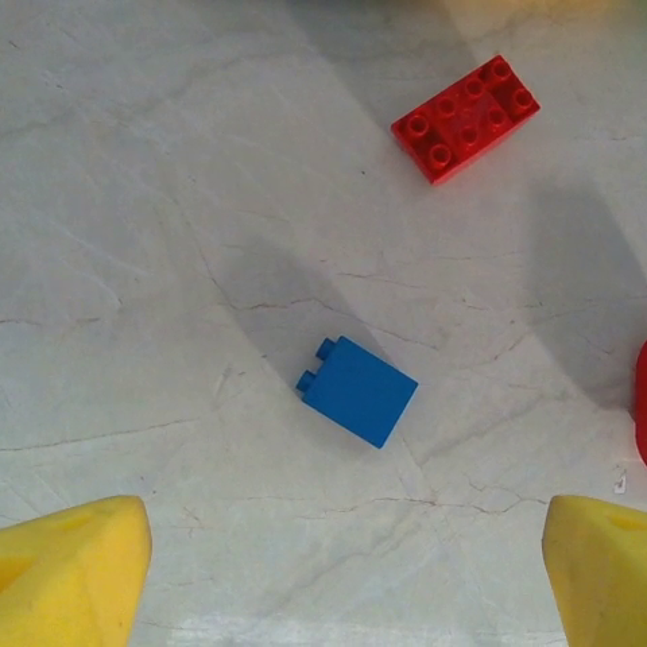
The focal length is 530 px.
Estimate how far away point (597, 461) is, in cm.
24.1
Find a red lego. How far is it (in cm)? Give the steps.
Position in the image: (480, 108)
Edge pixels: (444, 90), (487, 149)
Size in the image = sqrt((487 - 444)^2 + (149 - 90)^2) = 73 px
Real size: about 3.2 cm
Depth = focal length * real size / size in the image = 530 * 3.2 / 73 = 23.2 cm
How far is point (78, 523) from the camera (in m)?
0.079
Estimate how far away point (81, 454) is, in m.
0.216
